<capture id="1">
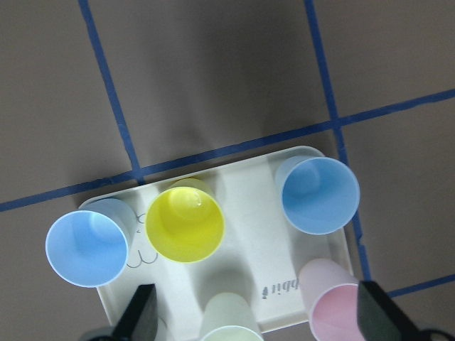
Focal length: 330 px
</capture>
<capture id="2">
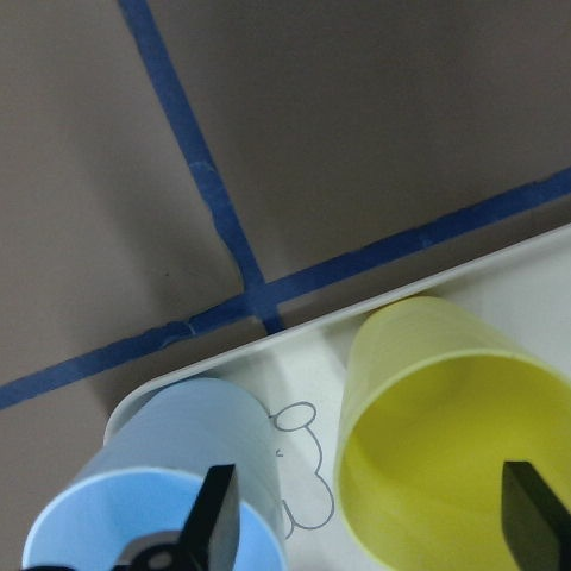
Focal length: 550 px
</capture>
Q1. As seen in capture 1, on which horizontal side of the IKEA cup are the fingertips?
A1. right

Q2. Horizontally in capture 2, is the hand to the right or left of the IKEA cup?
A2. left

